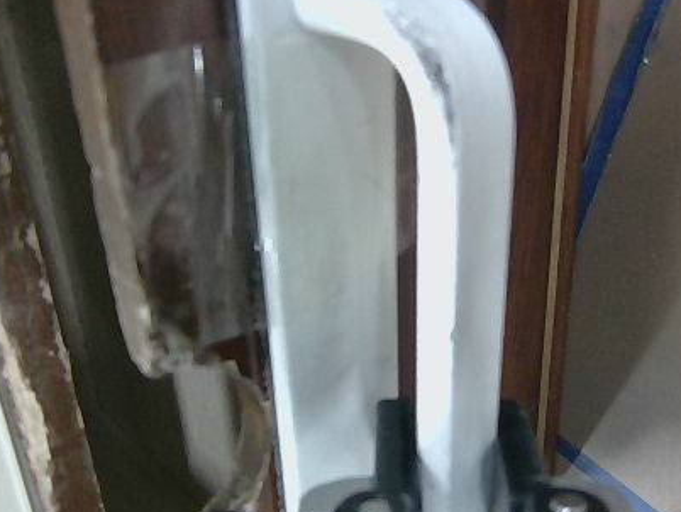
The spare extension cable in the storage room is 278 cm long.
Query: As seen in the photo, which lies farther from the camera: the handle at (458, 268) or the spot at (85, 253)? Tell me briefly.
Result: The spot at (85, 253) is further away.
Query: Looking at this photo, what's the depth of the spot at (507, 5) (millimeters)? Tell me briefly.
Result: Roughly 224 millimetres.
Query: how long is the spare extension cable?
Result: 278 cm
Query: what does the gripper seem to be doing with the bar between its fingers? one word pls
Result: grasping
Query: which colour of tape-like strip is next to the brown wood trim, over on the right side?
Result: a blue strip
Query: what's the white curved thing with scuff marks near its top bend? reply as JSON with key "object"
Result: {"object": "handle"}
